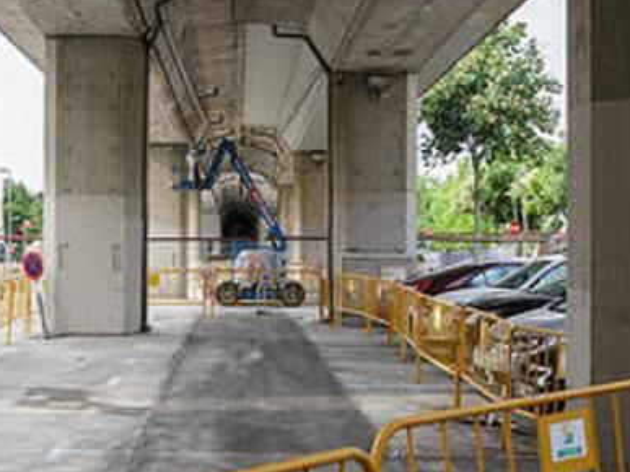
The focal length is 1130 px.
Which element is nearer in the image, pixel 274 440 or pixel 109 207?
pixel 274 440

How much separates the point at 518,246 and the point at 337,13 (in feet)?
77.1

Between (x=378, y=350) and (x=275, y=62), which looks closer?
(x=378, y=350)

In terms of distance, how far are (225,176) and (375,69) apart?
4948cm

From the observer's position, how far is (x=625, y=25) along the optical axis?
724cm

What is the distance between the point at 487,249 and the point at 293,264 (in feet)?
32.6

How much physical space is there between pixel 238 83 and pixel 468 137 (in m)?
8.90

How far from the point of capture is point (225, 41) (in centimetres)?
3126

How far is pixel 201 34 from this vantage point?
98.1 feet

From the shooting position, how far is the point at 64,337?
2219cm

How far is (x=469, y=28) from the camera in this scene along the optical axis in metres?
26.0

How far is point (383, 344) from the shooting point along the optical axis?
70.5 feet

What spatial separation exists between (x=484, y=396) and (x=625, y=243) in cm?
581

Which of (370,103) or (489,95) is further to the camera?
(489,95)

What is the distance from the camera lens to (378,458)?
434 cm

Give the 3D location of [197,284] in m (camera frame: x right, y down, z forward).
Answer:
(-4.91, 2.01, 47.01)

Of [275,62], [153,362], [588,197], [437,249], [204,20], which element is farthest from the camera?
[437,249]

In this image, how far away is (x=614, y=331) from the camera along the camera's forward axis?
722cm

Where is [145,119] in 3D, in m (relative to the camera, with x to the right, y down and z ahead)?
(-3.55, -2.44, 23.58)

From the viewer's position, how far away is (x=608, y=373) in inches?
284

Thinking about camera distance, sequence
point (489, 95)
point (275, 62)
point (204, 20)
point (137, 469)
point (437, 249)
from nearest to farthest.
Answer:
1. point (137, 469)
2. point (204, 20)
3. point (275, 62)
4. point (489, 95)
5. point (437, 249)

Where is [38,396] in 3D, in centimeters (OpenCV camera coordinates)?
(-342, 198, 1371)

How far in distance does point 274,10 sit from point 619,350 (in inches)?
801
